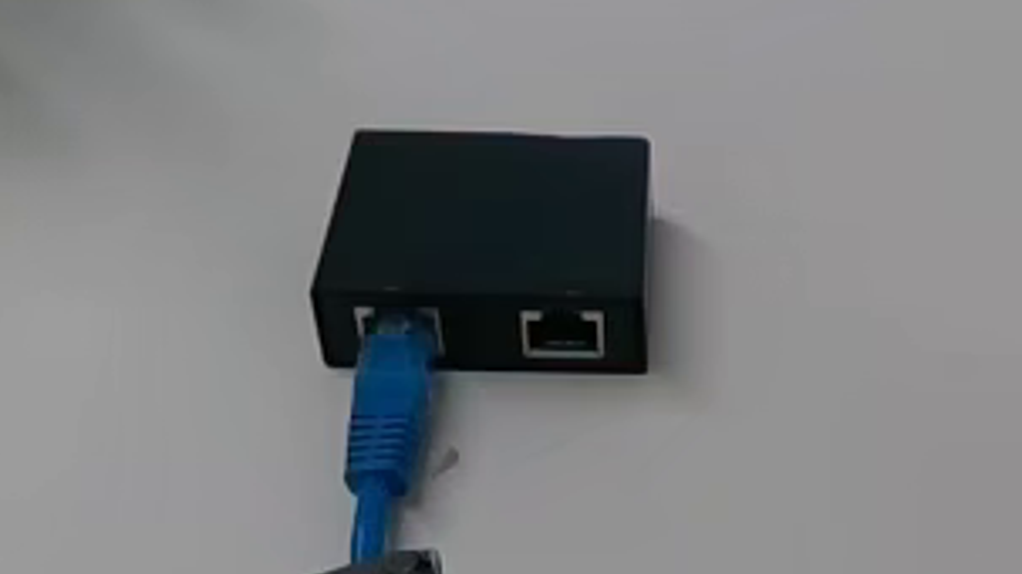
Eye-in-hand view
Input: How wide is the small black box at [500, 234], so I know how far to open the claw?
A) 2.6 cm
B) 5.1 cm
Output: B) 5.1 cm
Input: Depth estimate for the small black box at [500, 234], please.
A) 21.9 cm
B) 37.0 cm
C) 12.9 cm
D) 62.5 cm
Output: A) 21.9 cm
